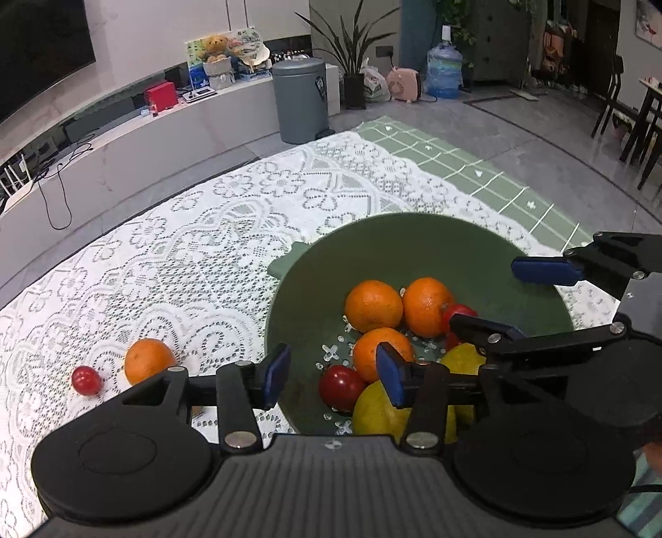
1. Check whether the surface at (592, 200) lies at a greater depth than the small red tomato at (86, 380). Return a boolean.
true
2. Does the camera see the green bowl at (414, 244) at a greater distance than the grey bin at (301, 106)? Return a boolean.
false
3. Roughly how far is the surface at (494, 519) from the grey bin at (301, 106) in the actual scene? Answer in m.
1.478m
4. Is the surface at (504, 95) or is the surface at (374, 80) the farther one from the camera?
the surface at (504, 95)
5. How far back from the lens is the surface at (494, 519)? Answer in m.
0.035m
